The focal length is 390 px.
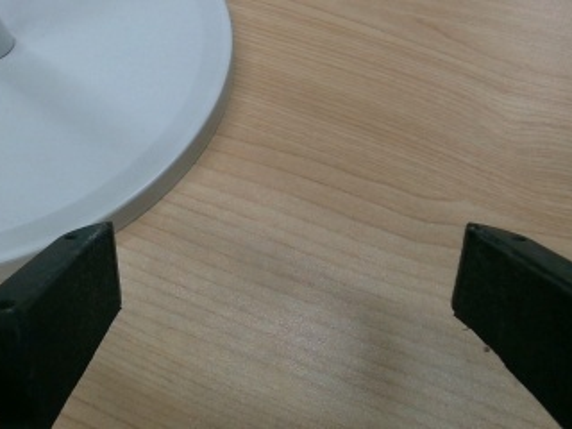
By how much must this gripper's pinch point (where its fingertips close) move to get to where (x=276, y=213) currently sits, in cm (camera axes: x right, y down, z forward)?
(-0.2, -0.7, 3.0)

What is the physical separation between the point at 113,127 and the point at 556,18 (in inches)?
8.43

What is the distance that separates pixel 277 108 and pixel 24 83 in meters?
0.106

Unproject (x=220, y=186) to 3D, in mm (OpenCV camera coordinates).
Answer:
(-25, -11, 146)

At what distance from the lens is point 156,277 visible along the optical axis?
12.8cm

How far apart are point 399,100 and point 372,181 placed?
0.043 meters

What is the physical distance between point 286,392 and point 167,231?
0.219ft

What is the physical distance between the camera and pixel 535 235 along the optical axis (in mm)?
145

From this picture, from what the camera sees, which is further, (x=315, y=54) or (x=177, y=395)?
(x=315, y=54)

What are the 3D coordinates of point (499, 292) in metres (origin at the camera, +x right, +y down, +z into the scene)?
(0.042, 0.015, 0.081)

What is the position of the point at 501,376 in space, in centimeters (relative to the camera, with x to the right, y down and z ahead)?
(6.5, 4.9, 12.3)

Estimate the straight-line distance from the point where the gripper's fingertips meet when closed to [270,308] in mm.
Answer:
28

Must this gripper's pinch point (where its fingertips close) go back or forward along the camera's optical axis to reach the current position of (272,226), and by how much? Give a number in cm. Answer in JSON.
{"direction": "forward", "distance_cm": 2.7}

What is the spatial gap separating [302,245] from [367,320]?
0.032 meters

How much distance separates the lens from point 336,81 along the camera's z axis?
17.3 centimetres

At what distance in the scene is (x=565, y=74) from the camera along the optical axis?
183mm

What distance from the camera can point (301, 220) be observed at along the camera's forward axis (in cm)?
14.2

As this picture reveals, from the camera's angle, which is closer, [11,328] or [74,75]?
[11,328]

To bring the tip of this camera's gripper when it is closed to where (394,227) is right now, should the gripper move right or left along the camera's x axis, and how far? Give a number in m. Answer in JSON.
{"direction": "right", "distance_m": 0.040}

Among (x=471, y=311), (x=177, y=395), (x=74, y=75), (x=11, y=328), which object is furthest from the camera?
(x=74, y=75)

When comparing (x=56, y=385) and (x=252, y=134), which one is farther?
(x=252, y=134)

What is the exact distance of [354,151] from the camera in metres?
0.157

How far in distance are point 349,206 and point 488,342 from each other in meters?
0.070

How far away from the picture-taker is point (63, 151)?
0.137 m

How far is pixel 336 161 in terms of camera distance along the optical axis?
154mm

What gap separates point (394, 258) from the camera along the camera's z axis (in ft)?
0.452

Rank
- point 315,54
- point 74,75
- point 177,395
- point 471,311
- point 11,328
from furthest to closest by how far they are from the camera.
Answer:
point 315,54, point 74,75, point 177,395, point 471,311, point 11,328
